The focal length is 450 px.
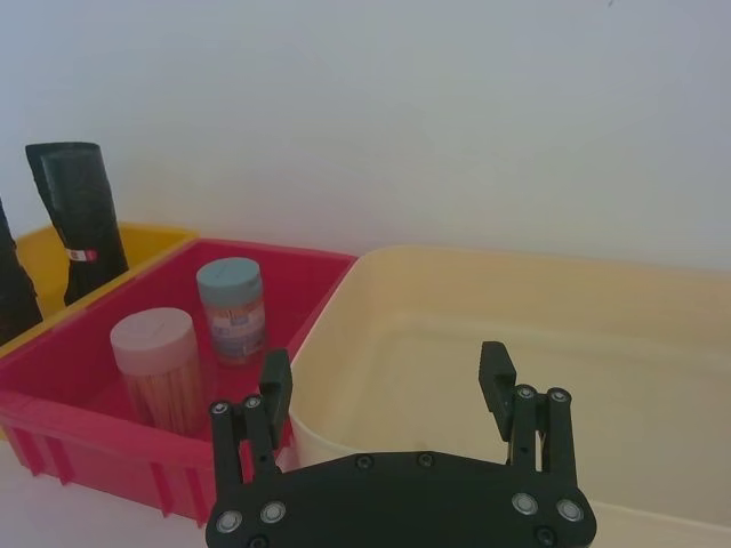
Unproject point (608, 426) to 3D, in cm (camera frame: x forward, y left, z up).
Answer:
(31.0, -16.8, -10.7)

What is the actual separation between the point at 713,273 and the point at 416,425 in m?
0.273

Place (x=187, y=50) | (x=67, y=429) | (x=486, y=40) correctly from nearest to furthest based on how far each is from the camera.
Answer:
(x=67, y=429)
(x=486, y=40)
(x=187, y=50)

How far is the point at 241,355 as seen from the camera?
368 millimetres

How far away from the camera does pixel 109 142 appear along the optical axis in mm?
488

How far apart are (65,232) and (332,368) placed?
263 millimetres

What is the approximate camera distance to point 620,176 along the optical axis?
0.359 m

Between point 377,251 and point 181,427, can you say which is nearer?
point 181,427

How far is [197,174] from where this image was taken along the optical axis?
474 mm

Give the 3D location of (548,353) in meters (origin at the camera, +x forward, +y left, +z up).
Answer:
(0.379, -0.154, -0.068)

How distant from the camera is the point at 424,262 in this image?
0.411 metres

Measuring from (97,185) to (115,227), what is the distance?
1.80 inches

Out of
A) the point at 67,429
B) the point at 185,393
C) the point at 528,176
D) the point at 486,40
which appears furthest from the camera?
the point at 528,176

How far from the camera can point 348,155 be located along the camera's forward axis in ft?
1.373

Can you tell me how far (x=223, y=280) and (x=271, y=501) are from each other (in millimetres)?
257

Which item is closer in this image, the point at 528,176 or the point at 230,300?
the point at 230,300

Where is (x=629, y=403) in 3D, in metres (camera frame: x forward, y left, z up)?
(0.327, -0.193, -0.096)

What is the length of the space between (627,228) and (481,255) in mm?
123

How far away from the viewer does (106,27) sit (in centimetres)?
42.8

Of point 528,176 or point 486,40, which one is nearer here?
point 486,40

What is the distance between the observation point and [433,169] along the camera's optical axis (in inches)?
15.83

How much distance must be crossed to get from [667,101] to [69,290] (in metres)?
0.529

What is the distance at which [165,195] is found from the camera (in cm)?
49.8
